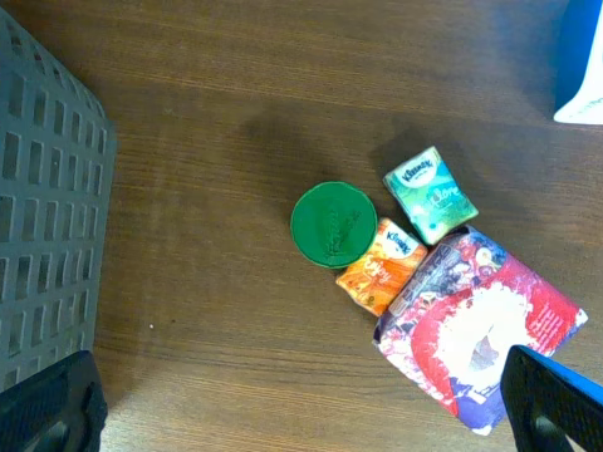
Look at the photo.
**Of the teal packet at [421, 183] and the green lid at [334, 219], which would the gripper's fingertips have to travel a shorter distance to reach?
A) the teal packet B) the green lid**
B

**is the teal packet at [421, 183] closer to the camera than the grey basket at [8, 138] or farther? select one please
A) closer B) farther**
B

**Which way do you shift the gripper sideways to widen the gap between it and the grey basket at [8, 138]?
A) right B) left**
A

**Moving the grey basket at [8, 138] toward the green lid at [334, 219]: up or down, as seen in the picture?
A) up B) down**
B

